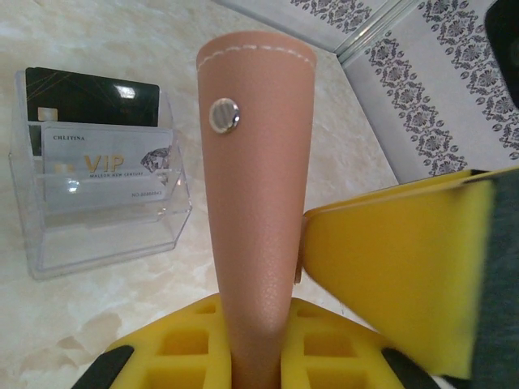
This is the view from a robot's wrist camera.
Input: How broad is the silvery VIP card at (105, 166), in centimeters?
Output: 5.9 centimeters
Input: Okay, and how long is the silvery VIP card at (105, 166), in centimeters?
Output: 8.8 centimeters.
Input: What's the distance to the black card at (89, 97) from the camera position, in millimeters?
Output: I'd say 219 millimeters.
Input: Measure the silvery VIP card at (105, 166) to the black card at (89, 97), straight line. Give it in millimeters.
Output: That's roughly 48 millimeters.
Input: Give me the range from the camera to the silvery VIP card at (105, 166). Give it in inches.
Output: Roughly 8.8 inches from the viewpoint.
